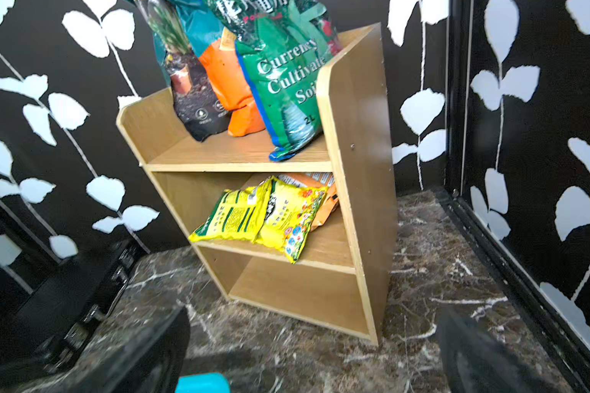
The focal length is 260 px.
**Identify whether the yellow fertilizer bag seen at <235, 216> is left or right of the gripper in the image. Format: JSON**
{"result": "left"}

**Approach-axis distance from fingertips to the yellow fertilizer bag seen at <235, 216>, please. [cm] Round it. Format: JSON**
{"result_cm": 28}

